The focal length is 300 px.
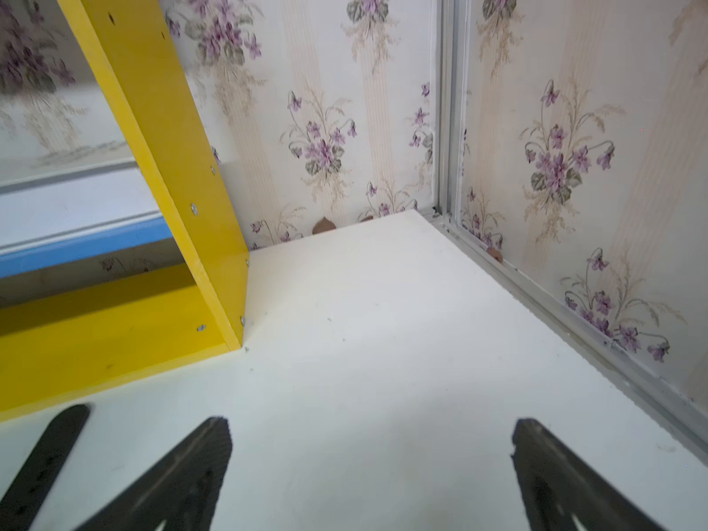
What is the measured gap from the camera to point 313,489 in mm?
210

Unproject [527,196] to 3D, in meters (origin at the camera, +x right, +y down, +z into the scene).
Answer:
(0.247, -0.091, 0.413)

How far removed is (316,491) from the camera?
209 mm

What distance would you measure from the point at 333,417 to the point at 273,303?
0.563 ft

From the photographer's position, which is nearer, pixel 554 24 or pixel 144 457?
pixel 144 457

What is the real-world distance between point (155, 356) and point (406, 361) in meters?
0.262

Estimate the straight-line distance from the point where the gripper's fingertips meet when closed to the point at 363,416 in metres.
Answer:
0.165

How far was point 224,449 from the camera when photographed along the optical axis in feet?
0.331

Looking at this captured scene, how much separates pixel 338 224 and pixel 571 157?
0.372m

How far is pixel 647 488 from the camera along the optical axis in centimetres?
18.4

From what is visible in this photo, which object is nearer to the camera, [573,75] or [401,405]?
[401,405]

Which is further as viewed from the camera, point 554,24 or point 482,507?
point 554,24

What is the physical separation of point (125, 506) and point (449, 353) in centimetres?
26.2

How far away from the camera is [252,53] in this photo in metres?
0.424

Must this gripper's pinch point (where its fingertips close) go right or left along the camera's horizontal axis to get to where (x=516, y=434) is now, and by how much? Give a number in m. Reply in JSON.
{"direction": "right", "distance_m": 0.045}

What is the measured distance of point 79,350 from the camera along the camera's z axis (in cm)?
34.3

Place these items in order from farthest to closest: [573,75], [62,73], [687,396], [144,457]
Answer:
[62,73] > [573,75] > [687,396] > [144,457]

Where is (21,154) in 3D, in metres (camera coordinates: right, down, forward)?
(-0.439, -0.137, 0.409)

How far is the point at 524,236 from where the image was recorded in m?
0.435

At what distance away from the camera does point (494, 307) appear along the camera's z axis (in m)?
0.324

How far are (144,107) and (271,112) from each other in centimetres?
25.8

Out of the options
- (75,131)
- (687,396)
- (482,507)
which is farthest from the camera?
(75,131)

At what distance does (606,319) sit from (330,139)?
17.85 inches

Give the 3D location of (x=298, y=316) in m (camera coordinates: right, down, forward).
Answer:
(-0.064, 0.056, 0.356)

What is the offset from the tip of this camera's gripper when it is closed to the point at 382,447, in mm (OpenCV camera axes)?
(18, 79, 130)

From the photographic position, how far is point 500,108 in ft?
1.385

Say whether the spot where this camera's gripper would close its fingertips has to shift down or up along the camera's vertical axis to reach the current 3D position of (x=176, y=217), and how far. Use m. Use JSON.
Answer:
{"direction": "up", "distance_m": 0.087}
